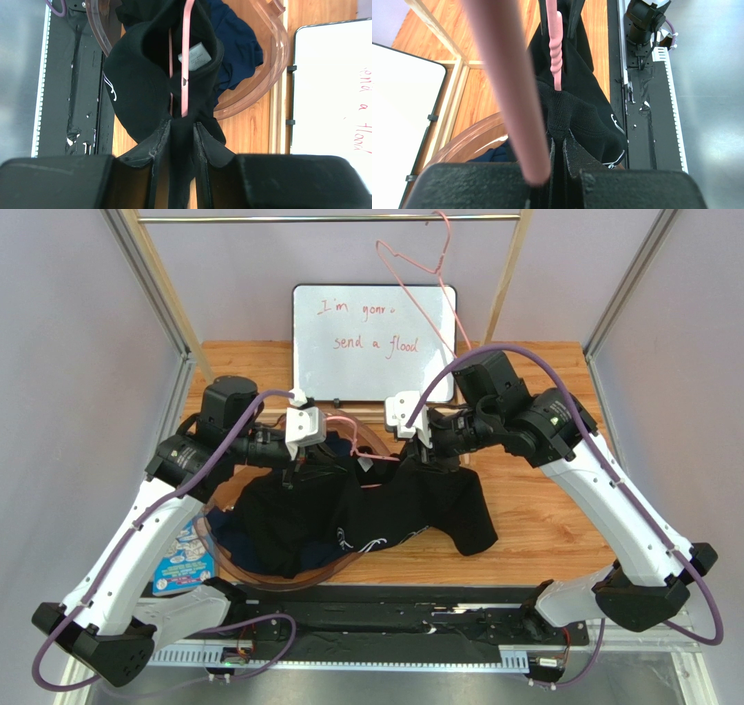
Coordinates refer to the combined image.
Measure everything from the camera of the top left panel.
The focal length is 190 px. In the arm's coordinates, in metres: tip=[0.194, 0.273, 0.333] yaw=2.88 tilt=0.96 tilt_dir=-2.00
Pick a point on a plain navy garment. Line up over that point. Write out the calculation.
Plain navy garment: at (235, 43)
Spot straight below the gripper: (182, 125)
Error right in the picture ~ 0.196 m
Error up in the picture ~ 0.185 m
Picture right, in the arm's axes = (cos(yaw), sin(yaw)) = (cos(2.88), sin(2.88)) = (-0.966, 0.259)
Picture up, in the arm's axes = (-sin(yaw), cos(yaw)) = (-0.259, -0.966)
Move = error right * picture right + error up * picture up = 0.196 * (-0.966, 0.259) + 0.185 * (-0.259, -0.966) = (-0.237, -0.128) m
Goal = tip + move = (0.194, 0.273) + (-0.237, -0.128) = (-0.043, 0.145) m
Distance to move = sqrt((-0.237)**2 + (-0.128)**2) = 0.269 m
Lined up before the move (within 0.02 m)? 0.269 >= 0.02, so no
